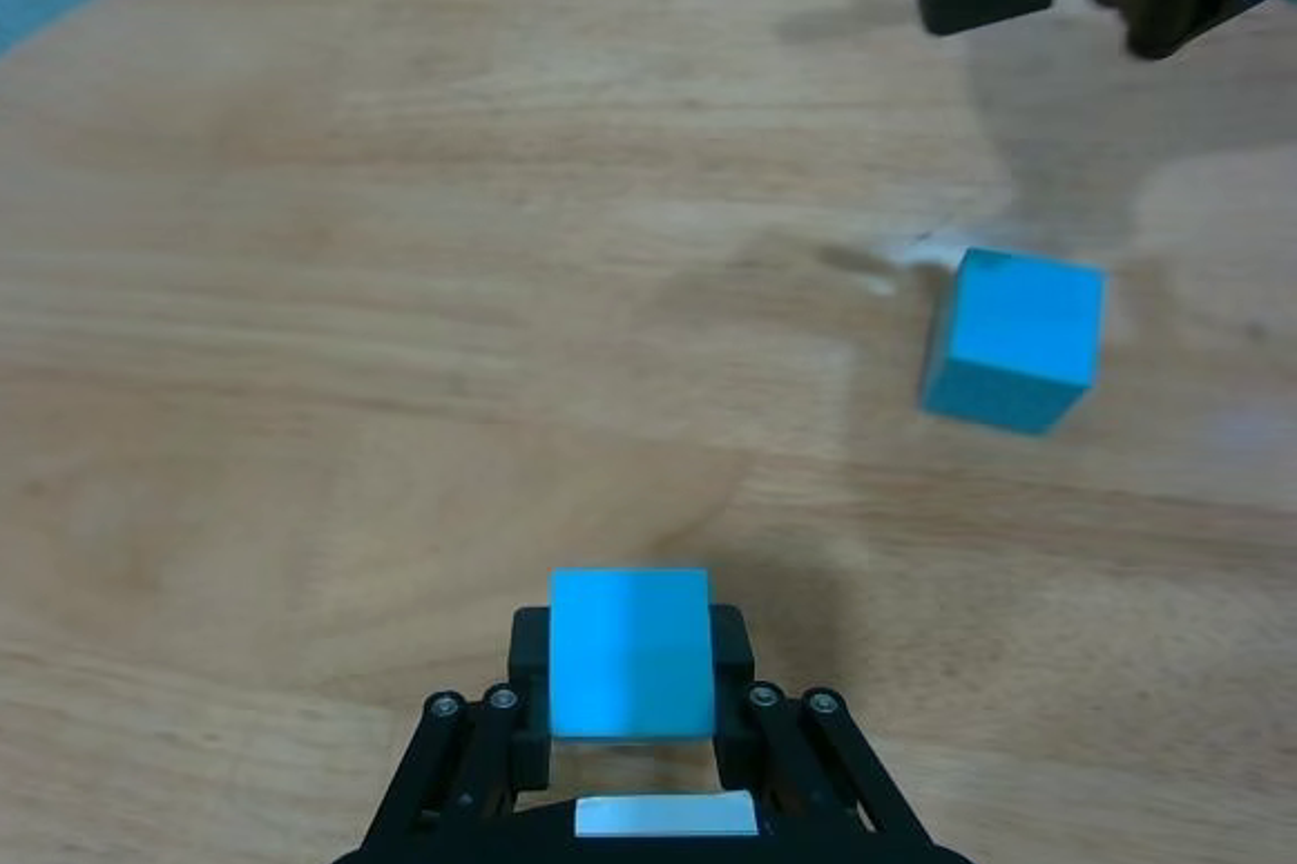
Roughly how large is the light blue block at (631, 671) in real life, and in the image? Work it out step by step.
Actual span ≈ 2.9 cm
Edges: (631, 570), (631, 737)
Span in the image = 737 − 570 = 167 px
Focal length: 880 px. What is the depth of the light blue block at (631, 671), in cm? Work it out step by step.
Distance from the camera = focal length × actual span ÷ span in the image = 880 × 2.9 ÷ 167 = 15.3 cm
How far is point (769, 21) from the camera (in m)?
0.280
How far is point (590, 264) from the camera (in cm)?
25.2
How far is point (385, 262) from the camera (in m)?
0.263
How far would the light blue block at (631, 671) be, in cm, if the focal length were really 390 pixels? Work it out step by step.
Distance from the camera = focal length × actual span ÷ span in the image = 390 × 2.9 ÷ 167 = 6.8 cm
